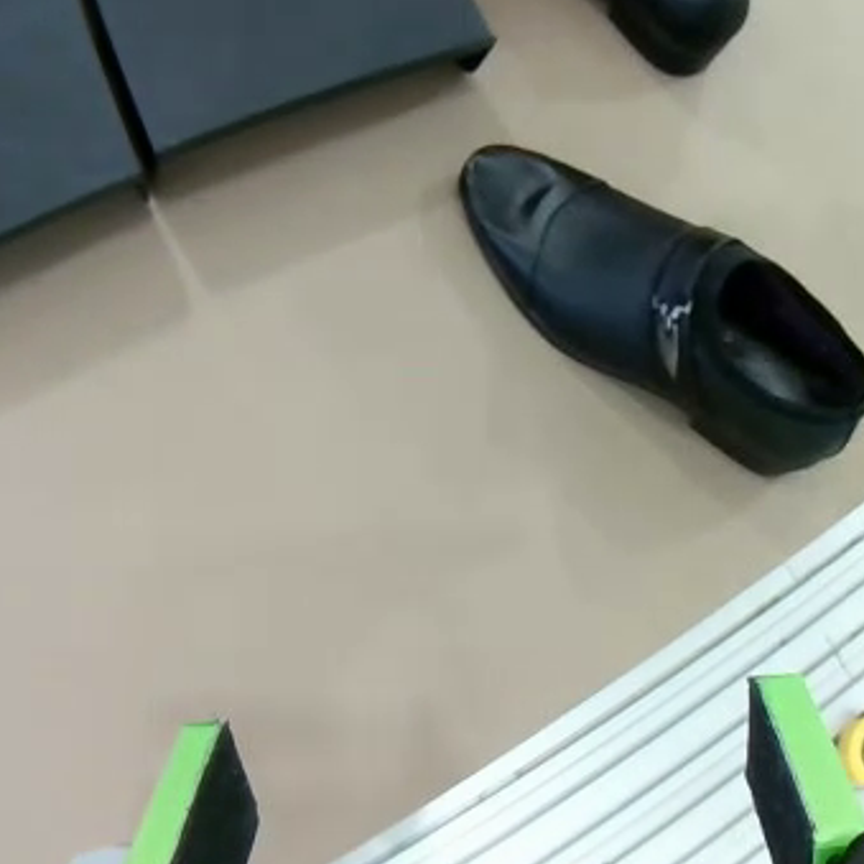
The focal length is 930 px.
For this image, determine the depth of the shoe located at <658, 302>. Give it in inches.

19.2 inches

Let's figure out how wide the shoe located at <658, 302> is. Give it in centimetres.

9.6 centimetres

